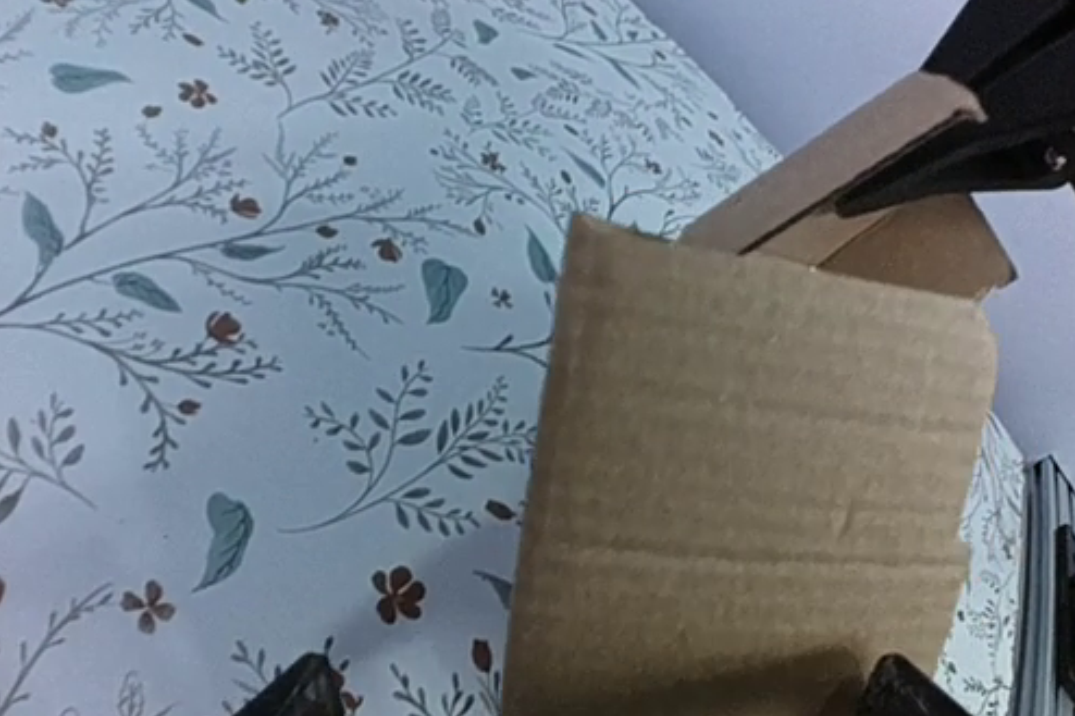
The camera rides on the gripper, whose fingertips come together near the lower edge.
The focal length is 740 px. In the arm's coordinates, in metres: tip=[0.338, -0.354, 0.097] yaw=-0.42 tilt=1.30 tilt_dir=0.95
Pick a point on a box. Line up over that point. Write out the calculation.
Box: at (764, 421)
Going straight down, the gripper lands at: (603, 704)
Gap right in the picture ≈ -0.005 m (measured parallel to the ground, though from here the point appears right of the landing spot)
Gap up in the picture ≈ 0.023 m
Picture right, in the arm's axes = (cos(yaw), sin(yaw)) = (cos(-0.42), sin(-0.42)) = (0.913, -0.408)
Picture up, in the arm's axes = (-sin(yaw), cos(yaw)) = (0.408, 0.913)
Move = gap right · picture right + gap up · picture up = -0.005 · (0.913, -0.408) + 0.023 · (0.408, 0.913) = (0.005, 0.023) m
Target = tip + move = (0.338, -0.354) + (0.005, 0.023) = (0.343, -0.331) m
Distance to move = √(0.005² + 0.023²) = 0.024 m
Lined up to begin with (within 0.02 m)? 0.024 ≥ 0.02, so no
